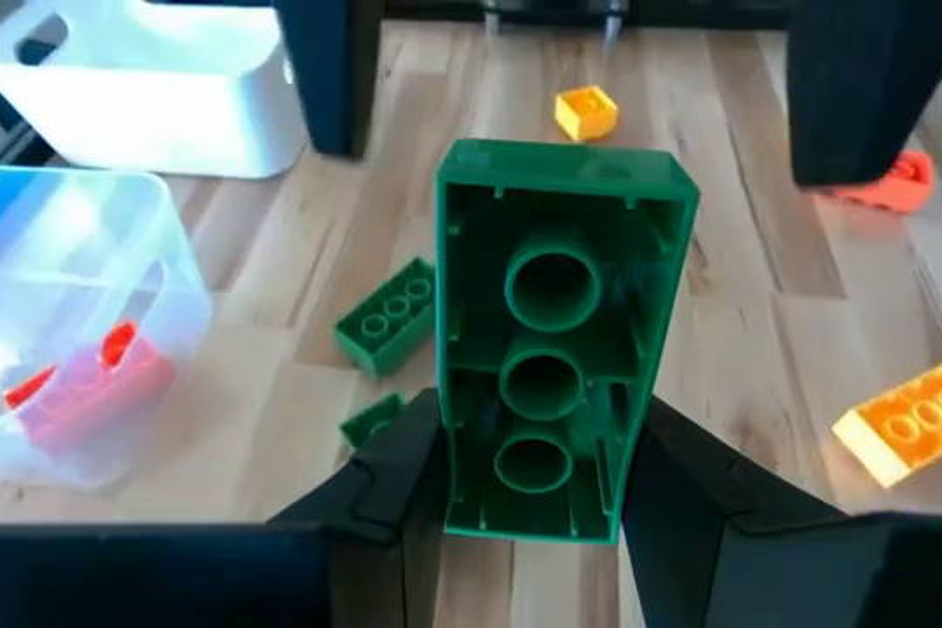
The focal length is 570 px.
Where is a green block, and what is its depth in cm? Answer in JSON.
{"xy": [566, 217], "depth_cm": 8.0}
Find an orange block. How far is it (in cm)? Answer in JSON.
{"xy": [899, 430], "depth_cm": 24.5}
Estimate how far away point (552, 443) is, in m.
0.10
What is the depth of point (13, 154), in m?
0.40
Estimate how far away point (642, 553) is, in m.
0.08
